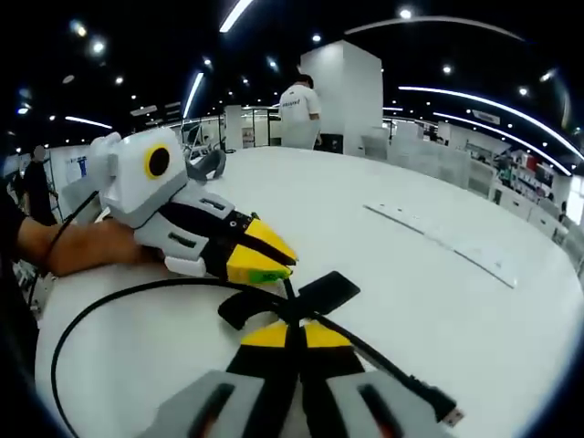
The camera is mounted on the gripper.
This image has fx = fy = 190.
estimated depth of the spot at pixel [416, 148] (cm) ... 72.0
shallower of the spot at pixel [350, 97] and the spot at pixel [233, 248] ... spot at pixel [233, 248]
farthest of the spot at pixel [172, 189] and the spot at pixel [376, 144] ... spot at pixel [376, 144]
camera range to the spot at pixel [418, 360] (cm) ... 8.4
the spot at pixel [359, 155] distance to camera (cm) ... 245.5
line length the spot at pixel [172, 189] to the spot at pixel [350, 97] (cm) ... 277.7
